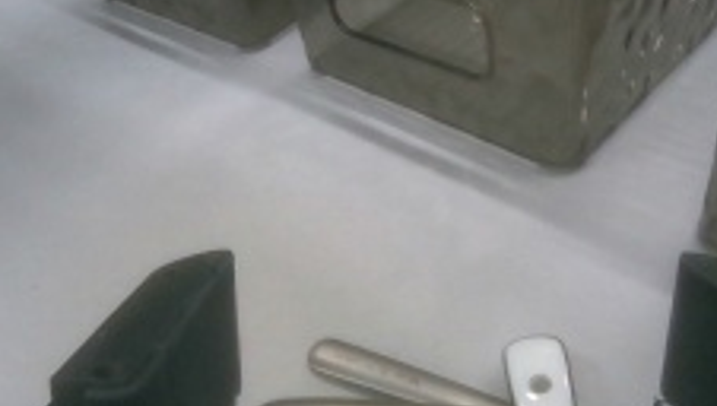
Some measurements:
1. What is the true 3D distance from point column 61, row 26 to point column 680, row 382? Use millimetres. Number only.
421
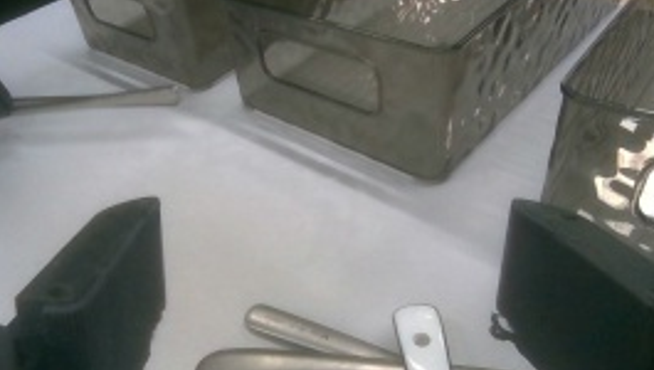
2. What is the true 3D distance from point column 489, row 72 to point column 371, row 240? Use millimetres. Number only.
101
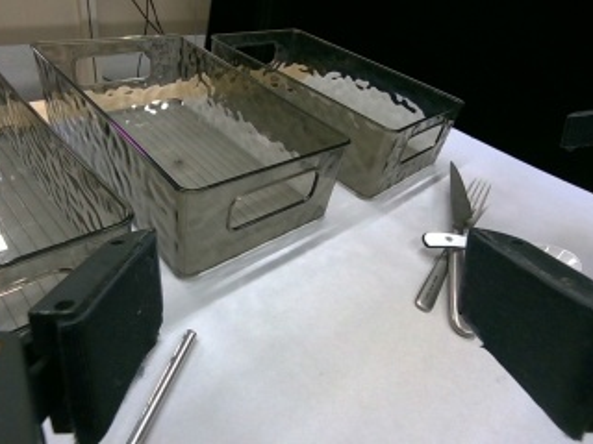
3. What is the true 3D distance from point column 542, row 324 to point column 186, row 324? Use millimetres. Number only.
213
